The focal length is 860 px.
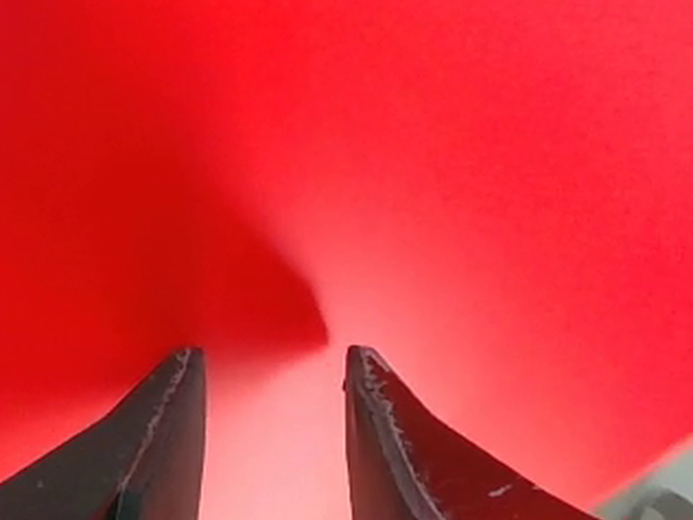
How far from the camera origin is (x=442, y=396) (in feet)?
0.57

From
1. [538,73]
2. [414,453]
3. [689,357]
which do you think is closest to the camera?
[414,453]

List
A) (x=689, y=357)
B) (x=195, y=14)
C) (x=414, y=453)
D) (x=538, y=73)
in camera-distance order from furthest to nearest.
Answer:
(x=689, y=357)
(x=538, y=73)
(x=195, y=14)
(x=414, y=453)

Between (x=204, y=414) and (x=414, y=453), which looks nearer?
(x=414, y=453)

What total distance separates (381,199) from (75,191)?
0.06m

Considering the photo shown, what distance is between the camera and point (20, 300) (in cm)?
14.2

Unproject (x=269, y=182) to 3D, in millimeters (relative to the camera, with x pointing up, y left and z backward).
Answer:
(14, 14, -153)

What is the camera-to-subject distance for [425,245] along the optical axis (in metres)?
0.17

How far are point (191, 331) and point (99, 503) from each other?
0.07 metres

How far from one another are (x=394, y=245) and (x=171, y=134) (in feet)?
0.15

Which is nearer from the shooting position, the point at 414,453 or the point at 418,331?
the point at 414,453

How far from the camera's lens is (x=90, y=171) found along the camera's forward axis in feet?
0.47

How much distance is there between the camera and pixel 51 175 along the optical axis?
140 millimetres

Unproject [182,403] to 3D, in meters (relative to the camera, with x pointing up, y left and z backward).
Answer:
(-0.020, 0.024, -0.120)

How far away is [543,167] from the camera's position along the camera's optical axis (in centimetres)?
17.1

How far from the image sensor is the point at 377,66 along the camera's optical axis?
6.11 inches

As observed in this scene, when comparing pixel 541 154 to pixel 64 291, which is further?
pixel 541 154

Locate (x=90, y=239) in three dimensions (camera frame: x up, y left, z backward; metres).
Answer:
(0.004, 0.044, -0.144)

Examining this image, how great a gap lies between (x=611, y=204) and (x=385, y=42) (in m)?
0.06

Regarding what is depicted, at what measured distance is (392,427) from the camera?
10.5 cm

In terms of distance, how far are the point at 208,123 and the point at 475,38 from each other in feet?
0.17

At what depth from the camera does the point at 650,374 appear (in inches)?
7.49
